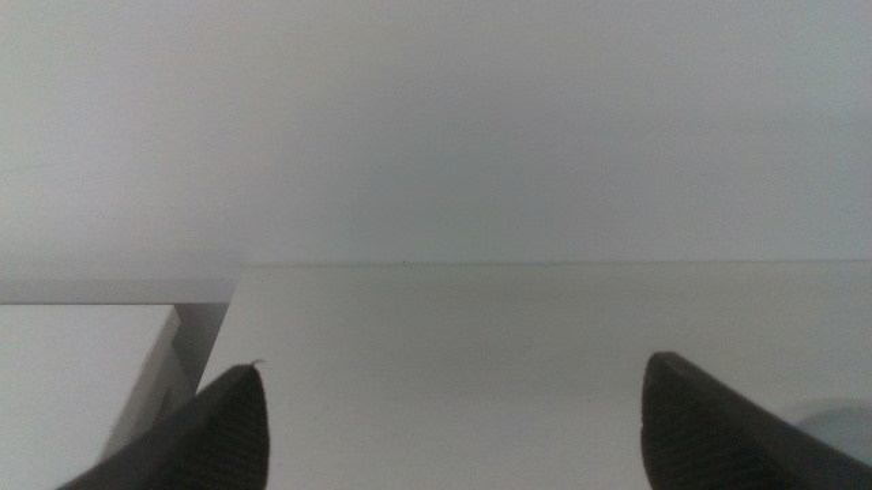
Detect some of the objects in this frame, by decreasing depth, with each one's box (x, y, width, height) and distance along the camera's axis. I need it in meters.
- white box: [0, 305, 192, 184]; 0.544 m
- white box: [202, 263, 670, 227]; 0.537 m

